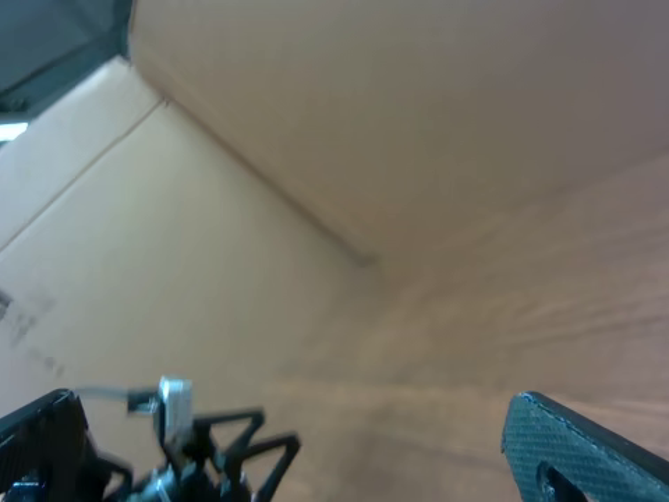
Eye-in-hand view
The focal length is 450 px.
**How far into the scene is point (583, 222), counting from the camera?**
59.3 centimeters.

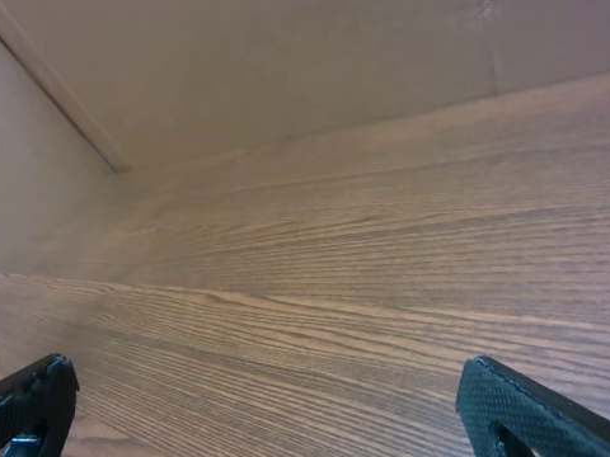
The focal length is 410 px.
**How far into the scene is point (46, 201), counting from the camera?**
95.4 centimeters.

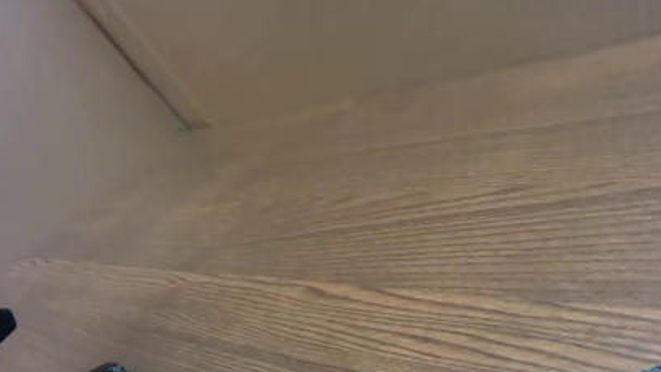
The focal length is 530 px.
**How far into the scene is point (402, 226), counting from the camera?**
46.1 centimeters.

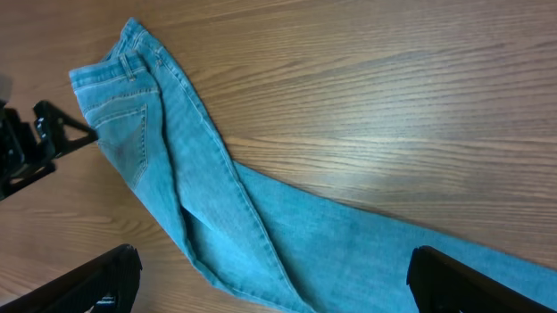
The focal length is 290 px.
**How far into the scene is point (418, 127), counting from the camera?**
39.3 centimeters.

